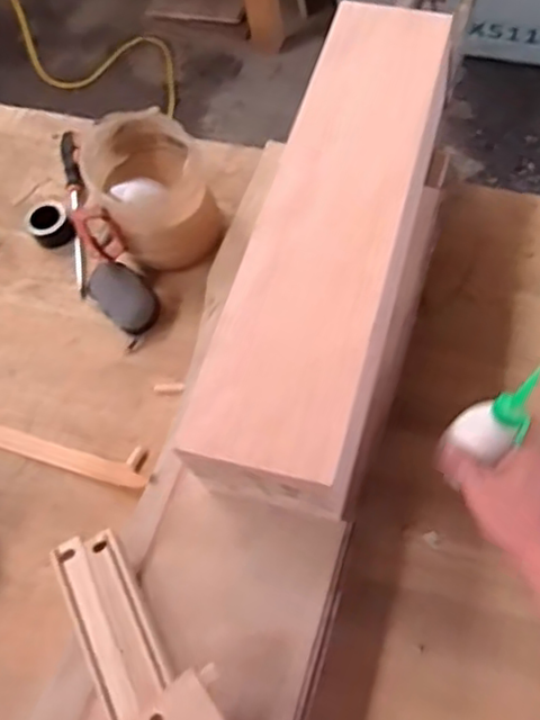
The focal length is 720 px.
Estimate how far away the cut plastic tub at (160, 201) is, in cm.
78.0
